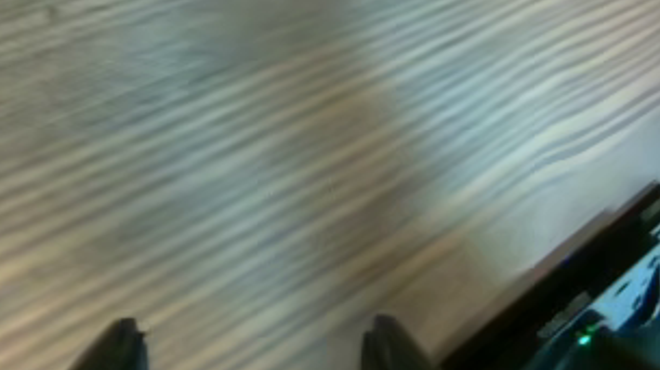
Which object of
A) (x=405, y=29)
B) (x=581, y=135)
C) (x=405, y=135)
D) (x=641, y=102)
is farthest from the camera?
(x=641, y=102)

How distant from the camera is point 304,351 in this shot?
27.0 cm

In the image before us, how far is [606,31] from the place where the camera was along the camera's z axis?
30.5 centimetres

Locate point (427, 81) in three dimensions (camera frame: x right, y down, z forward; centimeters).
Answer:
(3.1, -3.4, 23.2)

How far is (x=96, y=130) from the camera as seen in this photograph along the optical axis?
15.4cm

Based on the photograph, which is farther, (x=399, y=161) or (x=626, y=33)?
(x=626, y=33)

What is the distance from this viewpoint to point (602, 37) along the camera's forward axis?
30.5cm

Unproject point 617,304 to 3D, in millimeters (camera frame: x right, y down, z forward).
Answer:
(160, 65, 421)

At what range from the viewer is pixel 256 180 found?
0.20 m

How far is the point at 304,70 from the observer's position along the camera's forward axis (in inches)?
7.44

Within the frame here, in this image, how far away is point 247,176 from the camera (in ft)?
0.65

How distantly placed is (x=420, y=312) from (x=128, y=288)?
16.8 cm

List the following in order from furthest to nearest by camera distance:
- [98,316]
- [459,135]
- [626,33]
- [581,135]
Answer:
[581,135] > [626,33] > [459,135] > [98,316]

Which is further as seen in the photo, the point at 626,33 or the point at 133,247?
the point at 626,33

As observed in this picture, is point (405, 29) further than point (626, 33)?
No

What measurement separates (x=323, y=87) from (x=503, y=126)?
11.2 centimetres

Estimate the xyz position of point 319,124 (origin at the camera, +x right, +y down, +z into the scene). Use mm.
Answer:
(-4, -18, 206)

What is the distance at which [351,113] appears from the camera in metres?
0.21

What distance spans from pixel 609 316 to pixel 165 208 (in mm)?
315

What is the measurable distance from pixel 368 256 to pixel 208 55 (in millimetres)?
124

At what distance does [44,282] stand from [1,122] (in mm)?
47

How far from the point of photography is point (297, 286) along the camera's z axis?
0.801 feet

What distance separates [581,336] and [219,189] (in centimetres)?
27.4
